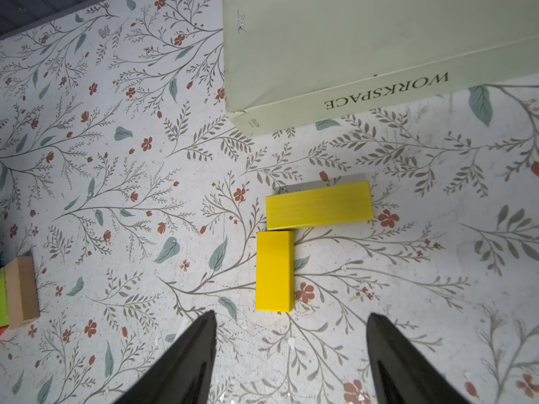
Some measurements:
Query: In the camera's view, which way would the longer yellow block at pixel (341, 204) need to slide to line up with the plain tan block at pixel (26, 289): right or left?
Options: left | right
Result: left
Query: If the plain tan block at pixel (26, 289) were moved slightly leftward in the frame, would it get farther from the longer yellow block at pixel (341, 204) in the image?
Options: yes | no
Result: yes
